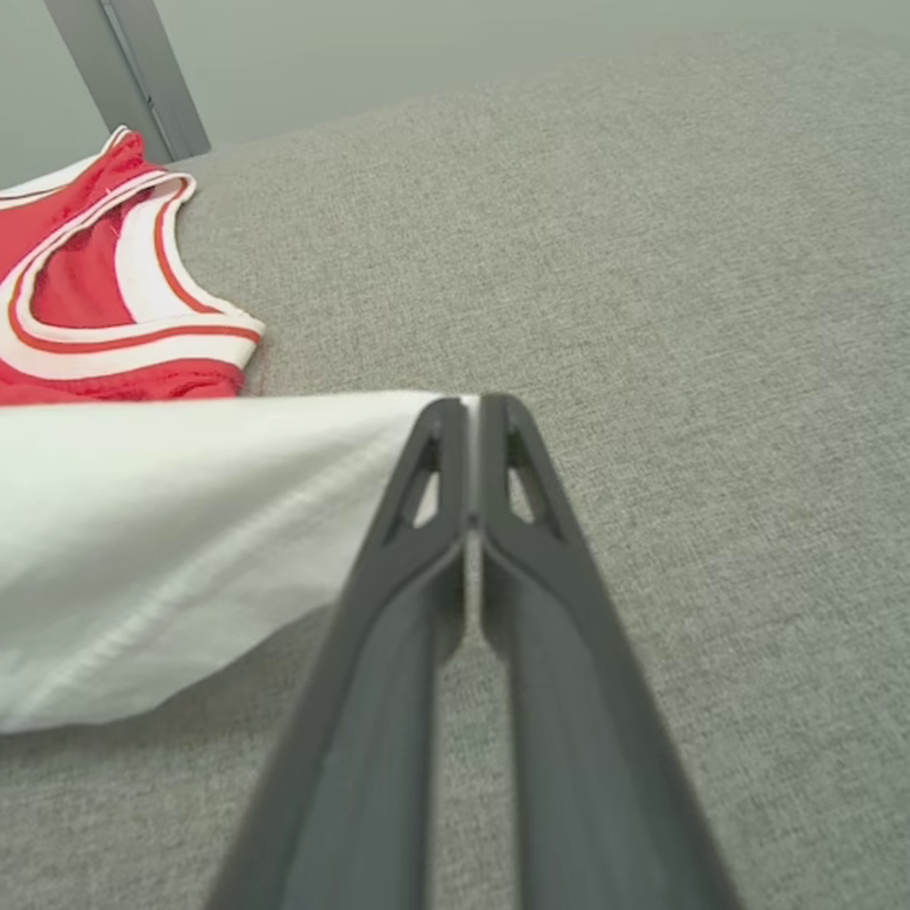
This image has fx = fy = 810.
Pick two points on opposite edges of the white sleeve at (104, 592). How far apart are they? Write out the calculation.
Actual size ≈ 5.3 cm
Endpoints: (100, 404), (108, 719)
Size in pixels = sqrt((108 - 100)^2 + (719 - 404)^2) = 315 px
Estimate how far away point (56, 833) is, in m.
0.145
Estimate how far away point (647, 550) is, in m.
0.171
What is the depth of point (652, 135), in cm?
30.8
